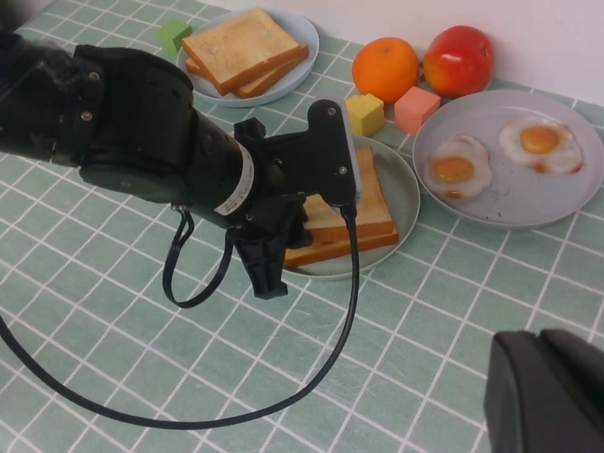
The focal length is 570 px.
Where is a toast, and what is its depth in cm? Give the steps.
Location: (243, 48)
Opposite edges: (201, 68), (280, 27)
Span in the image = sqrt((280 - 201)^2 + (68 - 27)^2) = 89 px
Physical span: about 11.7 cm
Depth = focal length * physical span / span in the image = 570 * 11.7 / 89 = 74.9 cm
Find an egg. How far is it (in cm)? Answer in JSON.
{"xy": [536, 140], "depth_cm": 60.1}
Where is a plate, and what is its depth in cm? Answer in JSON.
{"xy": [528, 199], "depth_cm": 56.8}
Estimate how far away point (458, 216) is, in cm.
56.8
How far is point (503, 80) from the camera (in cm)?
66.8
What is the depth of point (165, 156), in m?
0.32
